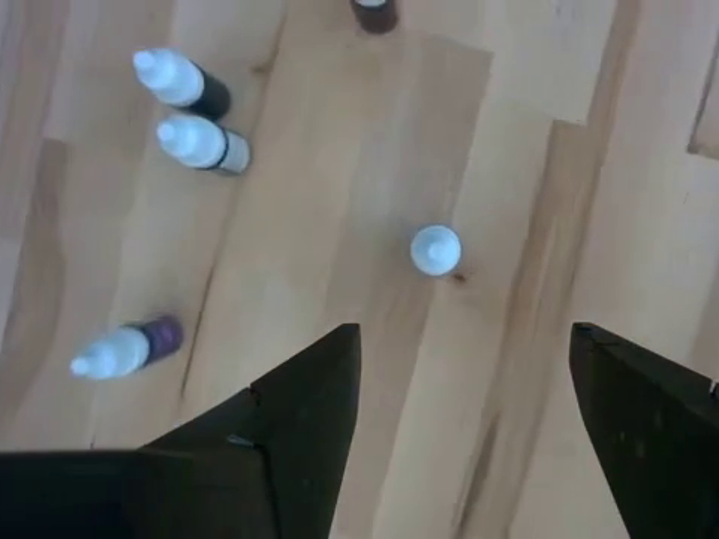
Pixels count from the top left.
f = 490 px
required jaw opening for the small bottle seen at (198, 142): 1.8 centimeters.
